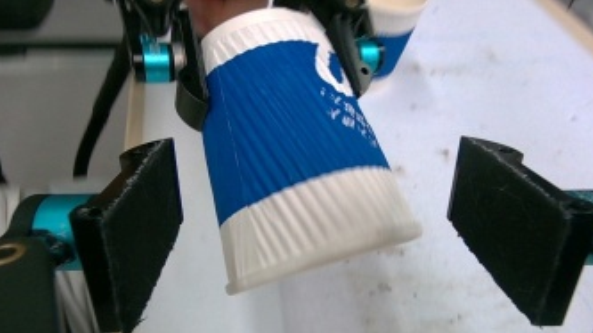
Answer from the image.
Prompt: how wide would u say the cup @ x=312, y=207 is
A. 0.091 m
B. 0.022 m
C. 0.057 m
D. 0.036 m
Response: C

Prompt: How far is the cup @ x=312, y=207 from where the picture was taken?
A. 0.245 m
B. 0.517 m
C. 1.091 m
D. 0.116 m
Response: D

